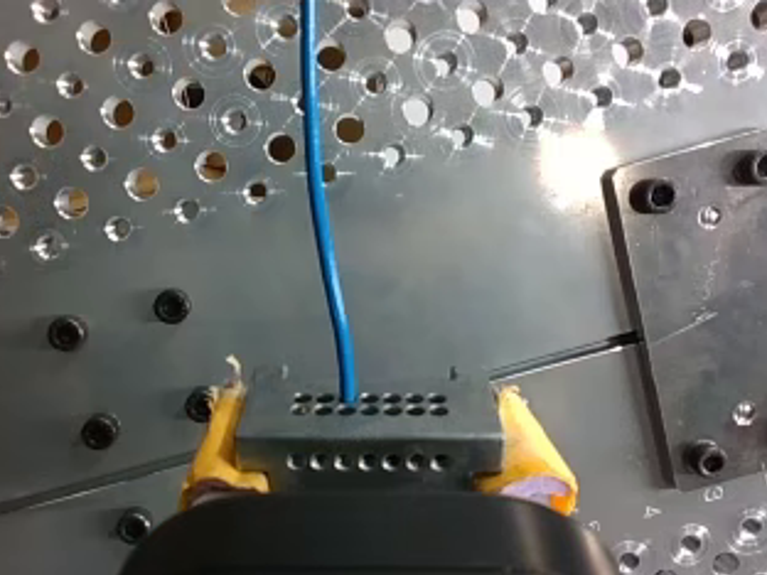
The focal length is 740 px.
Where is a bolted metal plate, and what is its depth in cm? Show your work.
Pixel: (726, 305)
Opposite edges: (689, 146), (754, 471)
Span in the image = sqrt((754 - 689)**2 + (471 - 146)**2) = 331 px
Real span ~ 10.0 cm
Distance from the camera = focal length * real span / span in the image = 740 * 10.0 / 331 = 22.4 cm
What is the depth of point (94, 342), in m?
0.213
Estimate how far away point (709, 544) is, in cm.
23.4
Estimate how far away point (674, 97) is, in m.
0.210
